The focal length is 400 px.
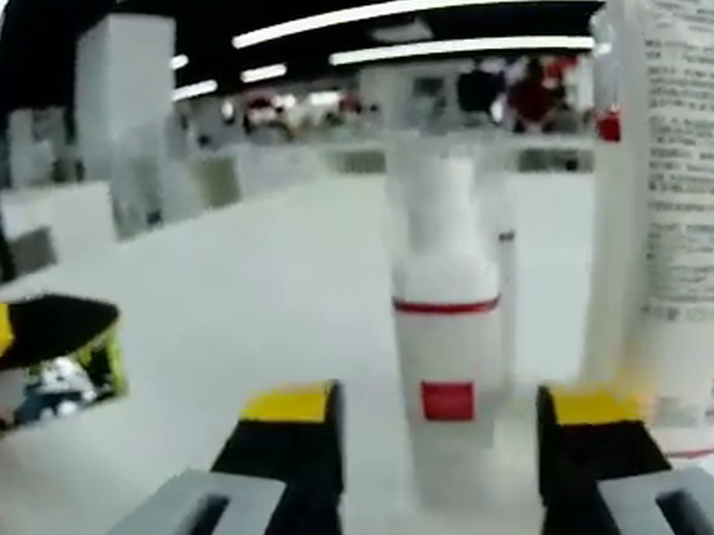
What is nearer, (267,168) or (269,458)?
(269,458)

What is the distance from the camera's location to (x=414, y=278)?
9.9cm

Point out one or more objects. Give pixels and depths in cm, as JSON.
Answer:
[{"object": "tall white tube", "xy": [686, 158], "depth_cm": 6.1}, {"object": "white pump bottle", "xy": [448, 351], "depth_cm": 10.2}]

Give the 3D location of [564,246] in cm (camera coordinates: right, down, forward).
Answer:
(21.0, -1.7, 36.8)

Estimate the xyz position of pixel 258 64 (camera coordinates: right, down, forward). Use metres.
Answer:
(-1.383, -2.522, 4.593)

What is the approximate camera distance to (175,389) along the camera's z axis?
8.39 inches

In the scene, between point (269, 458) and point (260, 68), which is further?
point (260, 68)

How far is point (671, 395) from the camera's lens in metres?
0.08

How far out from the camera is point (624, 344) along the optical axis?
0.286 feet

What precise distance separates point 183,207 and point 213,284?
3.42 meters

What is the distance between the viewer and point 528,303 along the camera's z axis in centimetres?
26.7

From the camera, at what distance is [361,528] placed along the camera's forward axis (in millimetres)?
123

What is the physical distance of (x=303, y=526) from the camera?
61 mm

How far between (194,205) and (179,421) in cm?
355.0

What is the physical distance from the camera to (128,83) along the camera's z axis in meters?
3.53

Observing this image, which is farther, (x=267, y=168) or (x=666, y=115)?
(x=267, y=168)

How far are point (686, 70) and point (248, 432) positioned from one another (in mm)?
125

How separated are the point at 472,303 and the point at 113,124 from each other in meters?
4.49
